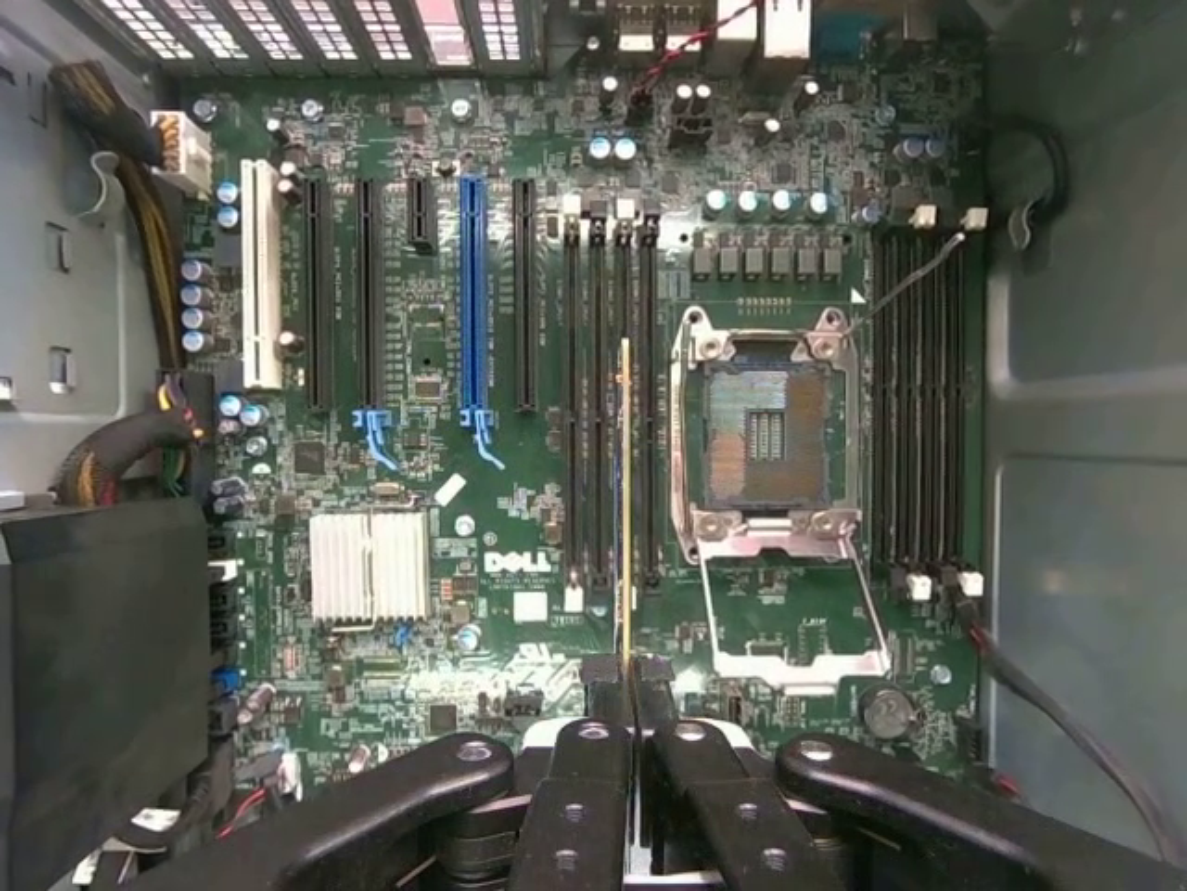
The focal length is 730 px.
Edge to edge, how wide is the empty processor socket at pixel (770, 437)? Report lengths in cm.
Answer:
~7.7 cm
